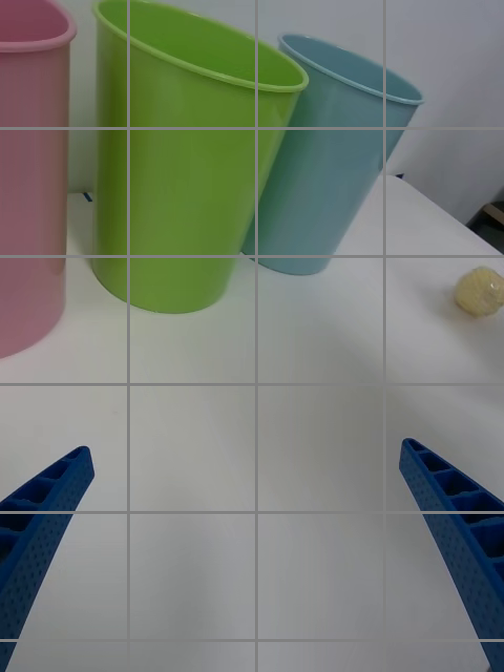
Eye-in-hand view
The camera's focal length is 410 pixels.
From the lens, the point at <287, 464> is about 332 millimetres away.
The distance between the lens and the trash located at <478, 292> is 545 millimetres.
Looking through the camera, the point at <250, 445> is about 330 millimetres away.
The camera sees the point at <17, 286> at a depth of 271 millimetres.
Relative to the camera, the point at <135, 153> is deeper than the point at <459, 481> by 157 millimetres.
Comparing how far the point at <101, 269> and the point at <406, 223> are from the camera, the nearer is the point at <101, 269>.
